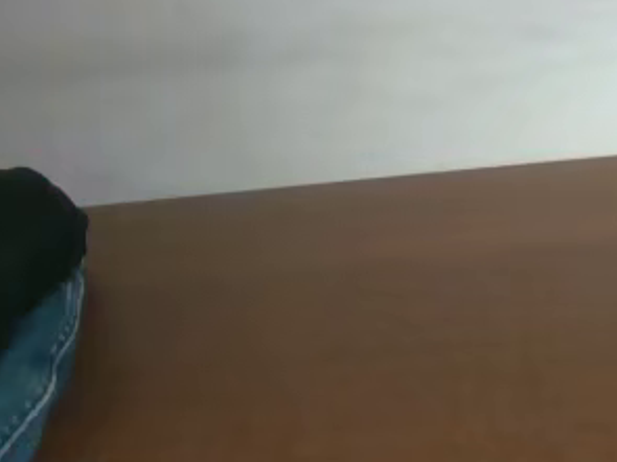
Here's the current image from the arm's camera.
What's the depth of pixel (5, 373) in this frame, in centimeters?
37.3 cm
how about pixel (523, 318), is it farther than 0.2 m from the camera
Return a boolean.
true
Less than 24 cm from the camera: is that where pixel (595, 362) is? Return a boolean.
false
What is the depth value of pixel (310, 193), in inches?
24.2 in
